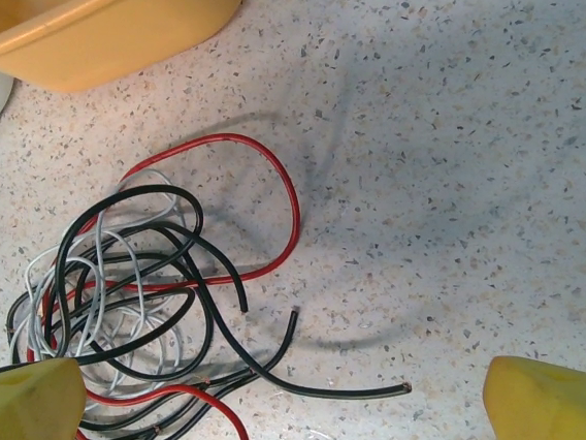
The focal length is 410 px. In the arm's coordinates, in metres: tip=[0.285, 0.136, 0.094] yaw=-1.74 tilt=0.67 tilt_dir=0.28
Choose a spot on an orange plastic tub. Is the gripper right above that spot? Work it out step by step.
Orange plastic tub: at (59, 33)
Where the gripper would land: (346, 334)
Gap right in the picture ≈ -0.098 m
Gap up in the picture ≈ 0.121 m
Picture right, in the arm's axes = (cos(yaw), sin(yaw)) = (cos(-1.74), sin(-1.74)) = (-0.168, -0.986)
Picture up, in the arm's axes = (-sin(yaw), cos(yaw)) = (0.986, -0.168)
Move = gap right × picture right + gap up × picture up = -0.098 × (-0.168, -0.986) + 0.121 × (0.986, -0.168) = (0.136, 0.076) m
Goal = tip + move = (0.285, 0.136) + (0.136, 0.076) = (0.421, 0.212) m
Length of the move = √(0.136² + 0.076²) = 0.156 m
Lined up (within 0.02 m)? 0.156 ≥ 0.02, so no
